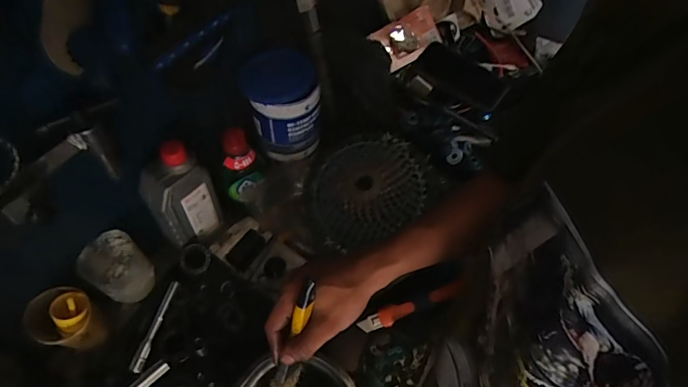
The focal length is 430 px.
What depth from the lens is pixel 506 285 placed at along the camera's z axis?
12.82 inches

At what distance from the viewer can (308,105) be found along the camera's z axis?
58.4 cm

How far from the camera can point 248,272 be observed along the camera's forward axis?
0.62 meters

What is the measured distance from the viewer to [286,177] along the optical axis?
0.66m

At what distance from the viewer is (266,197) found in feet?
2.15

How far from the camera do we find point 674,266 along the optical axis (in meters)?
0.20

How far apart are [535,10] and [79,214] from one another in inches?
31.01

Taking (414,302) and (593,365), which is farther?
(414,302)

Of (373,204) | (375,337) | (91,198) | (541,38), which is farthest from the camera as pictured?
(541,38)

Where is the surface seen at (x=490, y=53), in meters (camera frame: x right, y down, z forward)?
(0.260, -0.249, 0.818)

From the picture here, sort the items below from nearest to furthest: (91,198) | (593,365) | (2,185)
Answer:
(593,365)
(2,185)
(91,198)

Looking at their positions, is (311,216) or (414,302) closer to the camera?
(414,302)

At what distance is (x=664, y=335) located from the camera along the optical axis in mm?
198

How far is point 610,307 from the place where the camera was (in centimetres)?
22.1

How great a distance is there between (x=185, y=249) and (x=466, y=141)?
442mm

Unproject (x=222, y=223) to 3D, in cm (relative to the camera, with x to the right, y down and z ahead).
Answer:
(-18.7, 4.7, 65.0)

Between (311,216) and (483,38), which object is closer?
(311,216)

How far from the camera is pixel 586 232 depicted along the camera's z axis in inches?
9.25

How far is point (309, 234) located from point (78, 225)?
302mm

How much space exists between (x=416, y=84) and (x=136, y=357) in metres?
0.60

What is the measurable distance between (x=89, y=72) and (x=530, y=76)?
0.67 m

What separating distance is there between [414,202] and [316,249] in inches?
6.23

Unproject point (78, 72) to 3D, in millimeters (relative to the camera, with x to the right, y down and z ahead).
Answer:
(-263, -119, 420)
